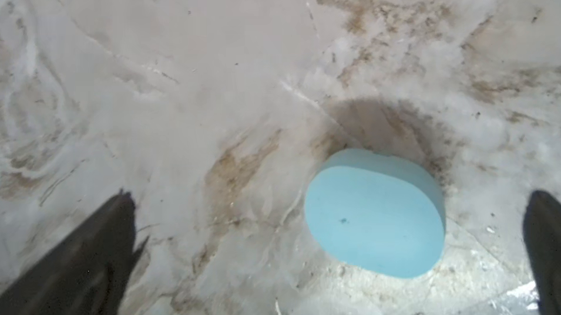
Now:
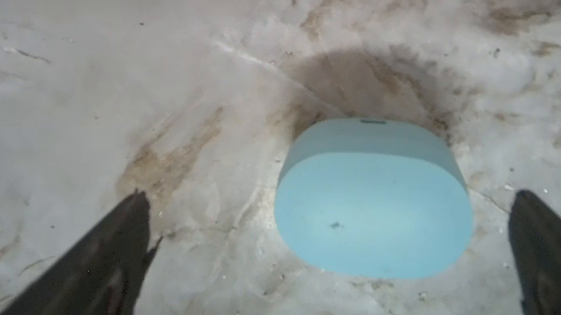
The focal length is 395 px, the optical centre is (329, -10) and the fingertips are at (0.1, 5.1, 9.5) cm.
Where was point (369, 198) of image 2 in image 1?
[370, 205]
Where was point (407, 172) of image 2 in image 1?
[400, 193]
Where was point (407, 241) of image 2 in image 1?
[398, 250]
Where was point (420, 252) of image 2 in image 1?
[408, 261]
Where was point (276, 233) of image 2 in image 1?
[309, 235]
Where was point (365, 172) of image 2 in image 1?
[368, 185]
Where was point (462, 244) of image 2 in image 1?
[446, 269]
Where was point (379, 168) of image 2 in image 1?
[378, 183]
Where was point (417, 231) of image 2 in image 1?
[406, 244]
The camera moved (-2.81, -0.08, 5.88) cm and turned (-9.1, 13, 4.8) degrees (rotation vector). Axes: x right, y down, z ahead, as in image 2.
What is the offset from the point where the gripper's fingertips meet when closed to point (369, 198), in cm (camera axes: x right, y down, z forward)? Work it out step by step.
In image 1: (370, 205)
Lens distortion: small
With the camera's turn undone = (370, 205) rotated by (9.1, -13, -4.8) degrees = (294, 129)
Disparity in x = 294 - 369 = -75 px
Pixels from centre = 294 - 329 = -35 px
Depth = (focal length * move right - pixels from centre * move ahead) / disparity = (395 * (-2.81) - (-35) * 5.88) / (-75) = (-1109.95 - (-205.8)) / (-75) = -904.15 / (-75) = 12.1 cm
Right of the camera ≈ 1.2 cm
Down from the camera ≈ 6.0 cm
From the fingertips = (right, down, depth) - fingertips = (1.2, 6.0, 12.1) - (0.1, 5.1, 9.5) = (1.1, 0.9, 2.6) cm
Between the fingers? no
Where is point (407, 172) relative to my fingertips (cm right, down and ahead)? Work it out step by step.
In image 1: (400, 193)
Lens distortion: small
With the camera's turn undone = (400, 193) rotated by (9.1, -13, -4.8) degrees = (321, 114)
Disparity in x = 321 - 407 = -86 px
Pixels from centre = 321 - 329 = -8 px
Depth = (focal length * move right - pixels from centre * move ahead) / disparity = (395 * (-2.81) - (-8) * 5.88) / (-86) = (-1109.95 - (-47.04)) / (-86) = -1062.91 / (-86) = 12.4 cm
Right of the camera ≈ 2.4 cm
Down from the camera ≈ 5.3 cm
From the fingertips = (right, down, depth) - fingertips = (2.4, 5.3, 12.4) - (0.1, 5.1, 9.5) = (2.3, 0.2, 2.9) cm
Between the fingers? no
